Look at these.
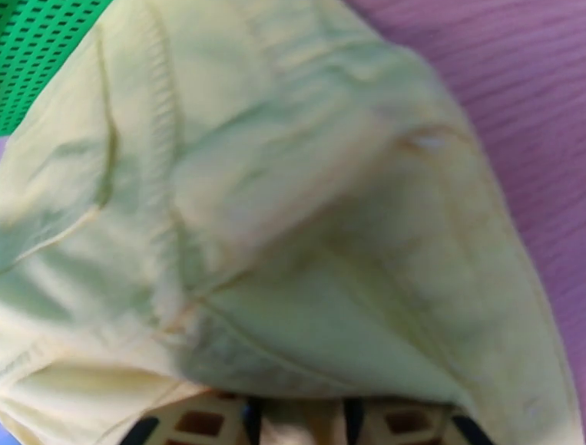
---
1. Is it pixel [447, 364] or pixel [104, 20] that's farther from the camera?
pixel [104, 20]
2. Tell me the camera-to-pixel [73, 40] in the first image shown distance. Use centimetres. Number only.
13.2
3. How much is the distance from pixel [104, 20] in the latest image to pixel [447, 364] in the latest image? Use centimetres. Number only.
21.3
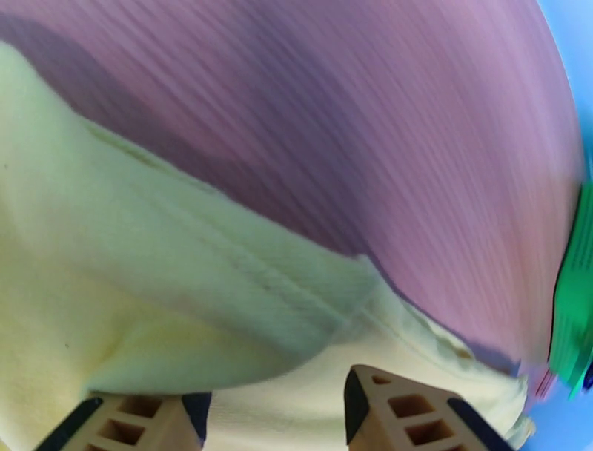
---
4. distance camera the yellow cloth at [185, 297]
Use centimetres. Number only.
8.2
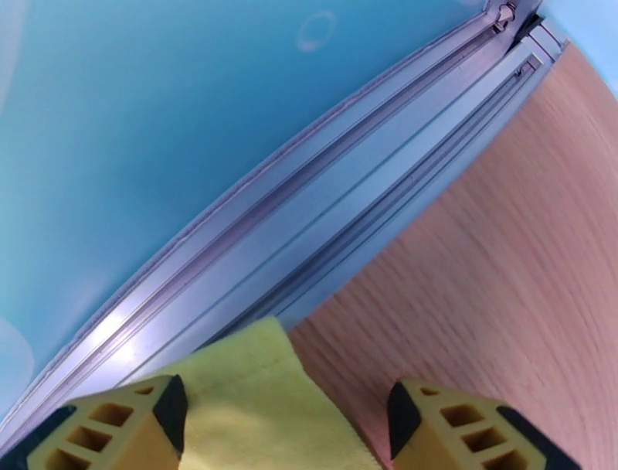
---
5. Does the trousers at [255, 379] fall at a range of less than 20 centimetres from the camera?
Yes
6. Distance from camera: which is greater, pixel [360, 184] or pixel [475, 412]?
pixel [360, 184]
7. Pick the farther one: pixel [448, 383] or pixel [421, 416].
pixel [448, 383]
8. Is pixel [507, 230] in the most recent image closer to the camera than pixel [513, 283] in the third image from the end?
No
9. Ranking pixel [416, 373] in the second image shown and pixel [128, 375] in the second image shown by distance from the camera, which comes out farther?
pixel [416, 373] in the second image shown
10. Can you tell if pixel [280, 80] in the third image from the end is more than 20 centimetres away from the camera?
No
